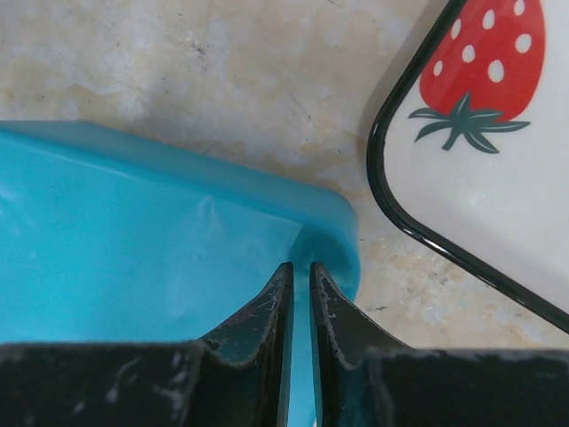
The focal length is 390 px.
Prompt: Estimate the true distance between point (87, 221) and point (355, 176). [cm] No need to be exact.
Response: roughly 13 cm

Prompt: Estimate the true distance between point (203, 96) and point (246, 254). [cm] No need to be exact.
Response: roughly 10 cm

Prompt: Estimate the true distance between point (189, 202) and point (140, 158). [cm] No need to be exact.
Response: roughly 3 cm

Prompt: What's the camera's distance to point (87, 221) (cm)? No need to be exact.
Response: roughly 16 cm

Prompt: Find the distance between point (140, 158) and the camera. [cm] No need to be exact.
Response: roughly 17 cm

